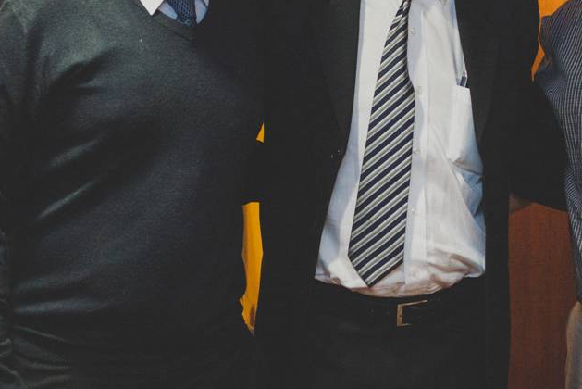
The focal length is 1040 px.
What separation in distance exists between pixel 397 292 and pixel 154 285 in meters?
0.50

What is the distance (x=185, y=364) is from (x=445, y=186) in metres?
0.61

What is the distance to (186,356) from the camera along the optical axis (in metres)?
1.90

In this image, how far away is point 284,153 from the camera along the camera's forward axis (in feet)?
6.84

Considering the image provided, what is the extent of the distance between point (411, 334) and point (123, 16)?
0.83 m

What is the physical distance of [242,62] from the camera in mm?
1927

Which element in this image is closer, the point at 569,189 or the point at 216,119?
the point at 216,119

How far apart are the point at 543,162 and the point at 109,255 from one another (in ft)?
3.29

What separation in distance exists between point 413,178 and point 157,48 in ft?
1.88

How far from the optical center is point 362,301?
6.77 feet

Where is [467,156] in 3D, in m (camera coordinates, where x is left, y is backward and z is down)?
(-0.35, -2.08, -0.08)

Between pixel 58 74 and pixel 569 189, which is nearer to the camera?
pixel 58 74

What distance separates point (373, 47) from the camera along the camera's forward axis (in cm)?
209

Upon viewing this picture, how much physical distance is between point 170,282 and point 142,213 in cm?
13

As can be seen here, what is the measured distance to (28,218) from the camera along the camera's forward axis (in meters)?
1.84

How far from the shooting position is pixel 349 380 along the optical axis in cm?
207

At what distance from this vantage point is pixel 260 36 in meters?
2.06

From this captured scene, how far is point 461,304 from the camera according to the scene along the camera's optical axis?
2117mm

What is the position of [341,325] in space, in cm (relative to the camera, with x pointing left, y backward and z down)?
(-10, -207, 25)

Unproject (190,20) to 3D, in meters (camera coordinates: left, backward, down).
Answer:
(0.18, -1.87, -0.31)

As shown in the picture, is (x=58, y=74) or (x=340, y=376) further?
(x=340, y=376)
